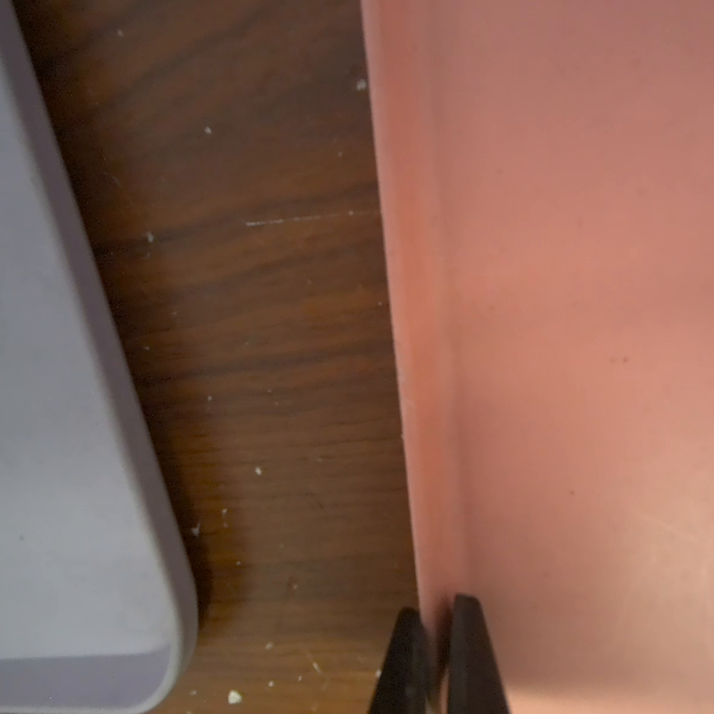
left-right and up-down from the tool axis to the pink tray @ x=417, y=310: 1 mm to the right, then 59 mm up.
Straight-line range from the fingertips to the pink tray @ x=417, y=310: 63 mm.
